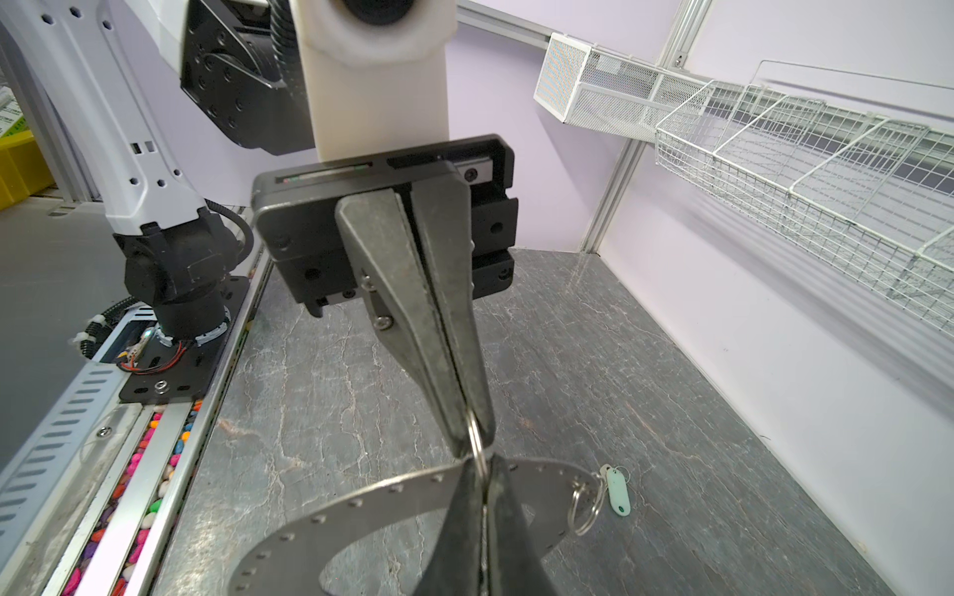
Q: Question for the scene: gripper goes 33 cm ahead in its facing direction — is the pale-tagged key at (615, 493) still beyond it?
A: no
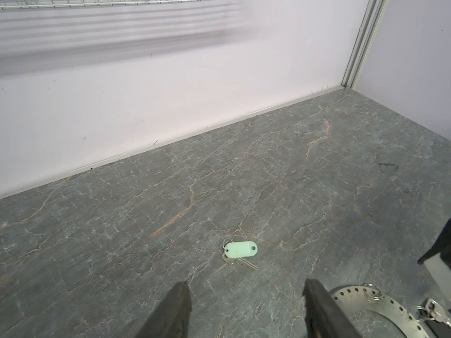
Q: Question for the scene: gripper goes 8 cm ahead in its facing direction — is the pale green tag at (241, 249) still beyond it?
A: yes
